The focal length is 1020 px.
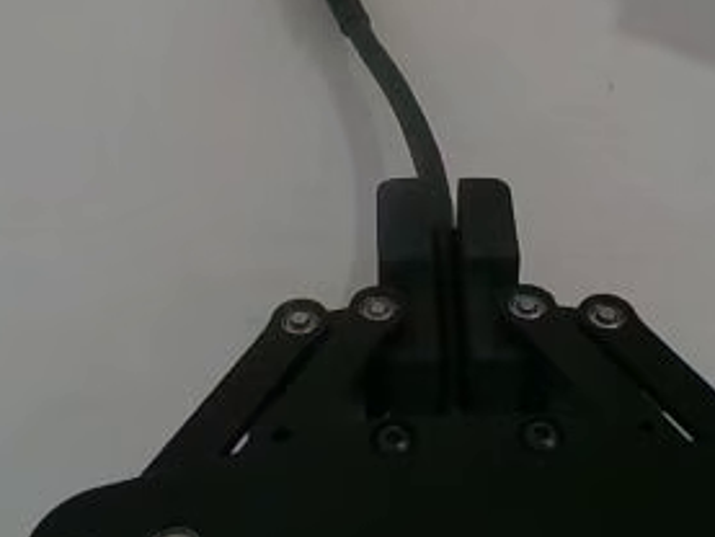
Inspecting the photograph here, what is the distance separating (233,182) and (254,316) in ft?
0.11

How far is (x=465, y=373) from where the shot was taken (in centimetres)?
15.0

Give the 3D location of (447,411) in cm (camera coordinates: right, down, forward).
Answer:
(1.3, 2.1, 15.2)

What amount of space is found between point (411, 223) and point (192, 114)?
89mm

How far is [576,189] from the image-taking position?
0.685 feet

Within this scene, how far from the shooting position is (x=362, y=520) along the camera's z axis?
4.20 inches

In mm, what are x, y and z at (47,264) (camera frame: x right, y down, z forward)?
(-67, -1, 225)

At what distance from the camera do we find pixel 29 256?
0.23m

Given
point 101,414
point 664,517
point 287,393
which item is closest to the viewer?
point 664,517

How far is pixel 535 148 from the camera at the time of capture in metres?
0.22

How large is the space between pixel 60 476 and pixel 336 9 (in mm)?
118

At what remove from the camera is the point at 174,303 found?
214mm

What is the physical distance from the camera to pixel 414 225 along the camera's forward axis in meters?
0.17

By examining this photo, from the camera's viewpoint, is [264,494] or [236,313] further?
[236,313]

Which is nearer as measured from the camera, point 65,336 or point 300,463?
point 300,463

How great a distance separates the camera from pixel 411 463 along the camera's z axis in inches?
4.44

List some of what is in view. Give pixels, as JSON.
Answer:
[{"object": "thin black data cable", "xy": [354, 21]}]

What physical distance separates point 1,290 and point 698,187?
14.9cm
